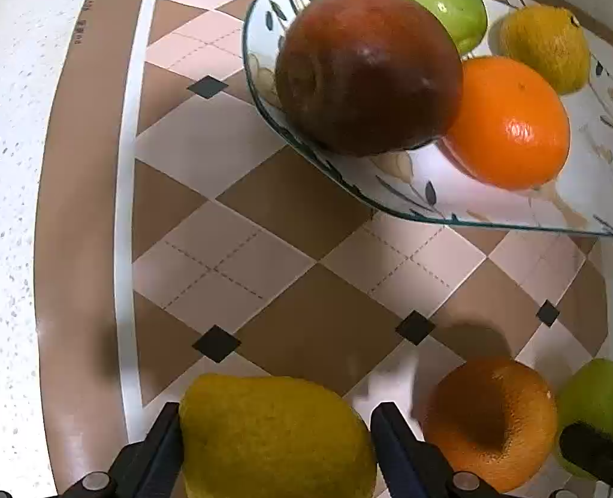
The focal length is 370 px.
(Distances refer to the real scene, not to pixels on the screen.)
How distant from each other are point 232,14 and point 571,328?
0.254 m

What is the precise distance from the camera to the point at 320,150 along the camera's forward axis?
5.13 inches

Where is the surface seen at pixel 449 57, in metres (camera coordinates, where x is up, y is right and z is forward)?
(0.064, 0.047, 0.103)

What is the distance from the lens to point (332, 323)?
0.477 feet

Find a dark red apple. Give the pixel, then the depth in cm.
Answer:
(365, 71), 9.8 cm

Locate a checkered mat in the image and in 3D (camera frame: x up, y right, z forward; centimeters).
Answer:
[305,265], at (-0.7, 0.0, 14.9)

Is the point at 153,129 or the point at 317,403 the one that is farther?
the point at 153,129

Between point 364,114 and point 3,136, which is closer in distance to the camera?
point 364,114

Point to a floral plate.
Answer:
(599,193)

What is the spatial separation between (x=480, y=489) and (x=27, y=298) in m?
0.181

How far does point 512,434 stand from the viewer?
96mm

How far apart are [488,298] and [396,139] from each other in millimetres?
92

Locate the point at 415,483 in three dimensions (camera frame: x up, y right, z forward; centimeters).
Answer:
(-5.1, 2.6, 6.7)

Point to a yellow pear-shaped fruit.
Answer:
[275,466]

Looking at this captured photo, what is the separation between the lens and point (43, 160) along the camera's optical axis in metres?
0.144

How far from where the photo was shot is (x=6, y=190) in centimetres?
13.8

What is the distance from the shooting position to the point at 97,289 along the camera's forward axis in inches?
5.32

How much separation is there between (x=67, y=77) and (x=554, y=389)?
1.023 ft

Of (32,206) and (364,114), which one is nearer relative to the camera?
(364,114)

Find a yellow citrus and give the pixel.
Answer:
(545, 47)

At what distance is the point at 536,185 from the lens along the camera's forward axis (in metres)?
0.137

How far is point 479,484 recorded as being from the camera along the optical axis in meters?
0.062
